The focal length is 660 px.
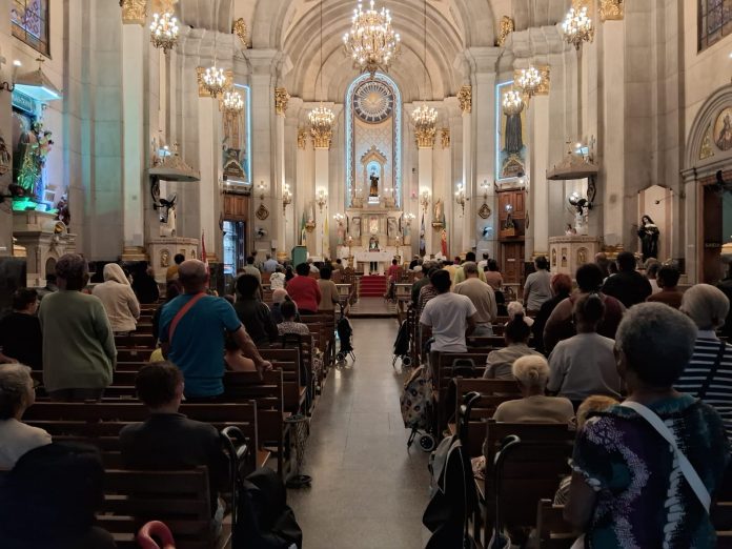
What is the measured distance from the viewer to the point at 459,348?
654 cm

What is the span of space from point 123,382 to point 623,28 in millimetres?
13340

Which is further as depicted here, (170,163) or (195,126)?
(195,126)

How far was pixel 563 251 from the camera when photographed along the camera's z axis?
15.7 m

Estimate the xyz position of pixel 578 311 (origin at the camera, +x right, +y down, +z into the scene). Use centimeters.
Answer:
(136, 24, 420)

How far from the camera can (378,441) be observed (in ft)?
22.4

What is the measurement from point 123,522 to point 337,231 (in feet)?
114

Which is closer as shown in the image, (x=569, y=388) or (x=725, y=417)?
(x=725, y=417)

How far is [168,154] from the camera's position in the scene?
17.0 m

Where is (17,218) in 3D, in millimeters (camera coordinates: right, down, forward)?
(-5782, -933, 10883)

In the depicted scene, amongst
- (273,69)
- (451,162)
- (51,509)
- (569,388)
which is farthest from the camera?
(451,162)

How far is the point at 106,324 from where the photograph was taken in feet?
15.4

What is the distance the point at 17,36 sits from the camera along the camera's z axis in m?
11.8

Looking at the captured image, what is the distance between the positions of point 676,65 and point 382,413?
10.4 metres

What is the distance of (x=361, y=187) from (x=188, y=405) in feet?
115

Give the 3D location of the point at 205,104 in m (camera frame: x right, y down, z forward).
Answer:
(-5.20, -5.51, 21.30)

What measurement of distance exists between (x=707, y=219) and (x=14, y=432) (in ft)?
42.4

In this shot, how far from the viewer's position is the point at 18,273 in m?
9.20

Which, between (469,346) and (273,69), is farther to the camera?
(273,69)

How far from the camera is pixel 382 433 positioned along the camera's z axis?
7.09 meters

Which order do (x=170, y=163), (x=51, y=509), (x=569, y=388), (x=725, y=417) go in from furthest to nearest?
(x=170, y=163) → (x=569, y=388) → (x=725, y=417) → (x=51, y=509)

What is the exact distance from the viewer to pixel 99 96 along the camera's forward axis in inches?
578

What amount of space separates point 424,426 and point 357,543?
2.41 metres
